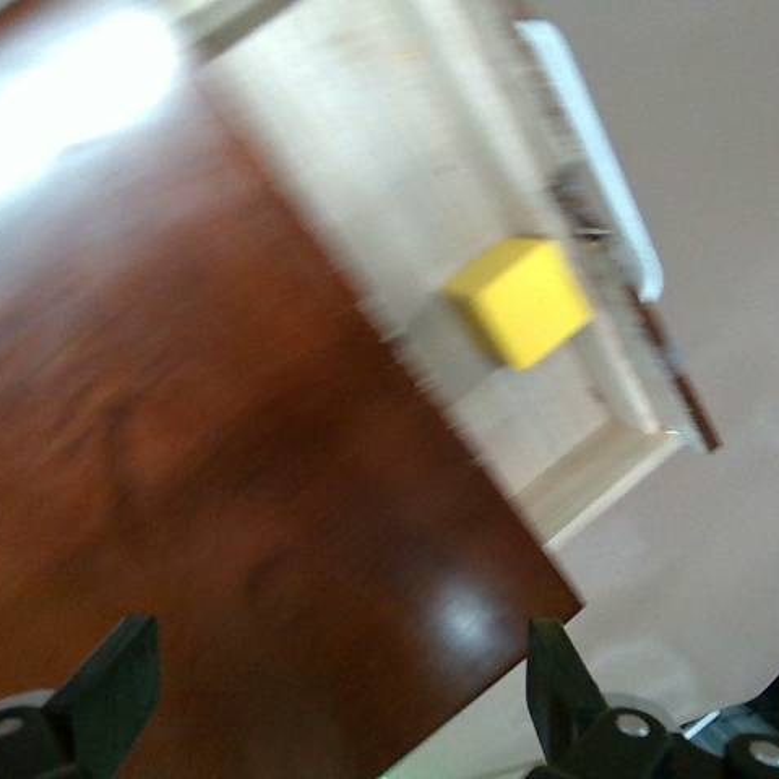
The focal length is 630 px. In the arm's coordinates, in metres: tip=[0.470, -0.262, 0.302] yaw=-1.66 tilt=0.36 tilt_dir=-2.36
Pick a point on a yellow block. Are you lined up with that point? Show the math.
Yellow block: at (520, 299)
Where the gripper would land: (288, 476)
Error right in the picture ~ 0.132 m
Error up in the picture ~ 0.055 m
Picture right, in the arm's axes = (cos(yaw), sin(yaw)) = (cos(-1.66), sin(-1.66)) = (-0.089, -0.996)
Picture up, in the arm's axes = (-sin(yaw), cos(yaw)) = (0.996, -0.089)
Move = error right * picture right + error up * picture up = 0.132 * (-0.089, -0.996) + 0.055 * (0.996, -0.089) = (0.043, -0.136) m
Target = tip + move = (0.470, -0.262) + (0.043, -0.136) = (0.513, -0.398) m
Length of the move = sqrt(0.043**2 + (-0.136)**2) = 0.143 m
Lined up (within 0.02 m)? 0.143 >= 0.02, so no
